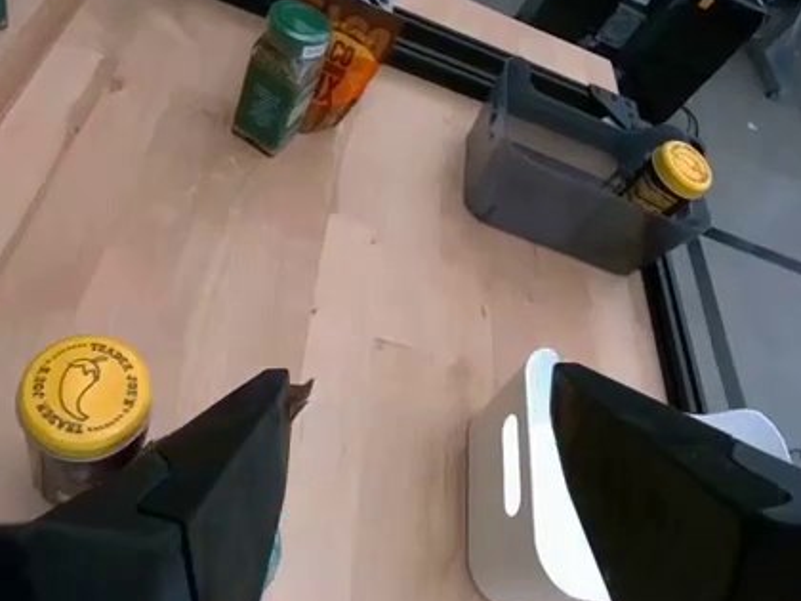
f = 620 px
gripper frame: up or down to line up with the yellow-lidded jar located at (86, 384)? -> Down.
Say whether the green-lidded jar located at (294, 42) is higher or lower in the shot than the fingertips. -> Higher.
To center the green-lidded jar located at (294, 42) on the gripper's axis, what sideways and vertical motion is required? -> Left: 5.1 cm and up: 6.2 cm.
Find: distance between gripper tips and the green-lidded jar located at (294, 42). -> 35.1 cm.
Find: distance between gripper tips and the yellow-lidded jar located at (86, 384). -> 17.3 cm.
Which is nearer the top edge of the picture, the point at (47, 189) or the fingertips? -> The point at (47, 189).
